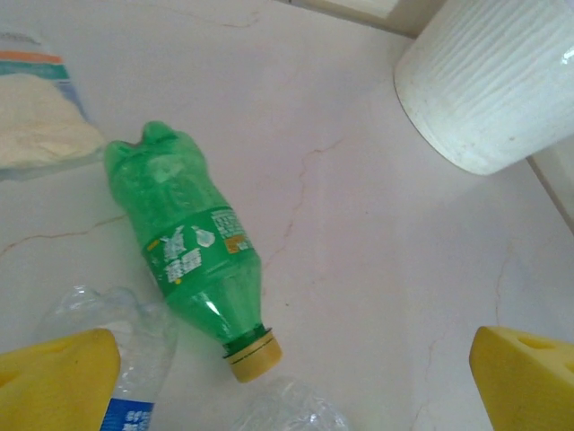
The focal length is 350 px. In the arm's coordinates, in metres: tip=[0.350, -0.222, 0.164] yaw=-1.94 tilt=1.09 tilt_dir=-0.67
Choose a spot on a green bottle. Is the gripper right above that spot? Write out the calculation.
Green bottle: pixel (184, 251)
Spot straight below the gripper: (171, 394)
Error right in the picture ≈ -0.017 m (as if seen from straight overhead; perspective puts the point's pixel right of the landing spot)
Error up in the picture ≈ 0.062 m
Picture right, in the arm's axes = (cos(yaw), sin(yaw)) = (cos(-1.94), sin(-1.94)) = (-0.361, -0.933)
Picture up, in the arm's axes = (-sin(yaw), cos(yaw)) = (0.933, -0.361)
Move = error right × picture right + error up × picture up = -0.017 × (-0.361, -0.933) + 0.062 × (0.933, -0.361) = (0.064, -0.007) m
New position = tip + move = (0.350, -0.222) + (0.064, -0.007) = (0.414, -0.229) m
Distance to move = √(0.064² + (-0.007)²) = 0.064 m
Lined up (within 0.02 m)? 0.064 ≥ 0.02, so no
